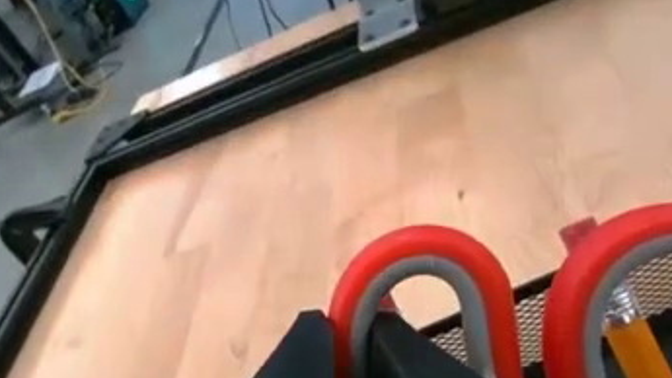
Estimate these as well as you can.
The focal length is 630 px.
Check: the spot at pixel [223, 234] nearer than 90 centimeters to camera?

yes

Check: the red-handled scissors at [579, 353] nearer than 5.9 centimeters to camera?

no

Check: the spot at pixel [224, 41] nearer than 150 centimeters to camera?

no

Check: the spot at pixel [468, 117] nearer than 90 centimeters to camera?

yes

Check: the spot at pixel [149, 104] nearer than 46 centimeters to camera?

no

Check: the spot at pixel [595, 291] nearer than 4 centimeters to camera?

no

